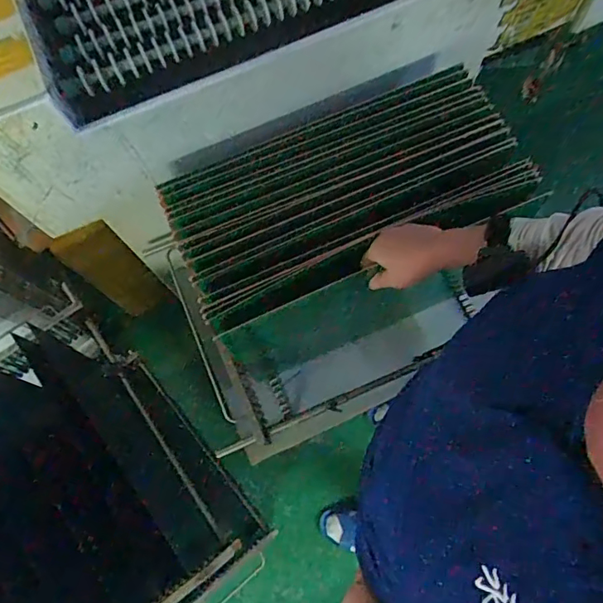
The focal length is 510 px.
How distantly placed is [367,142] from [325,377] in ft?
1.738

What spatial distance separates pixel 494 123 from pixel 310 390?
63.4 cm

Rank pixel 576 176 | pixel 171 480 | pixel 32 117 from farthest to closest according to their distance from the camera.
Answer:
pixel 171 480 > pixel 576 176 > pixel 32 117

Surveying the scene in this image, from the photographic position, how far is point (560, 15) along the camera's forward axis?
87.8 cm

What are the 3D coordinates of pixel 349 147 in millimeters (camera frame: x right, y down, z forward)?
(73, -231, 768)

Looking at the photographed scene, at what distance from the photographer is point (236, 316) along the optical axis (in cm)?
73.4

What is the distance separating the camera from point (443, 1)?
2.403 ft

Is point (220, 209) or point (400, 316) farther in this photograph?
point (400, 316)

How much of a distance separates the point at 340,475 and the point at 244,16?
1.241 meters

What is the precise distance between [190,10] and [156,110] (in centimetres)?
21.6

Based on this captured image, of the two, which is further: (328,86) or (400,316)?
(400,316)

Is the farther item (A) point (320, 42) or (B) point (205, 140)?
(B) point (205, 140)

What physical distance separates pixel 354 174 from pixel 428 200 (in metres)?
0.115

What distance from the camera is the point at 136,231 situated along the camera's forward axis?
3.175ft

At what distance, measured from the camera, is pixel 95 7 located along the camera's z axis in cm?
79.5

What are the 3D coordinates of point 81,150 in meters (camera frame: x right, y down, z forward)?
(-0.311, -0.213, 0.720)

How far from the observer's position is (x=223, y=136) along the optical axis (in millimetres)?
827

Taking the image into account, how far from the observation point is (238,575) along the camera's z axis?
4.034ft

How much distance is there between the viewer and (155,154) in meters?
0.790

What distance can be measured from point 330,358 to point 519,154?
54.9 cm

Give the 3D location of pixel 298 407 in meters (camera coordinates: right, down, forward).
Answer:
(-0.006, 0.221, 1.067)

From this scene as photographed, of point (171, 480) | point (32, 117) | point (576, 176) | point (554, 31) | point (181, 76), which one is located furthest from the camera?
point (171, 480)

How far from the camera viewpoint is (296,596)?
143.5cm
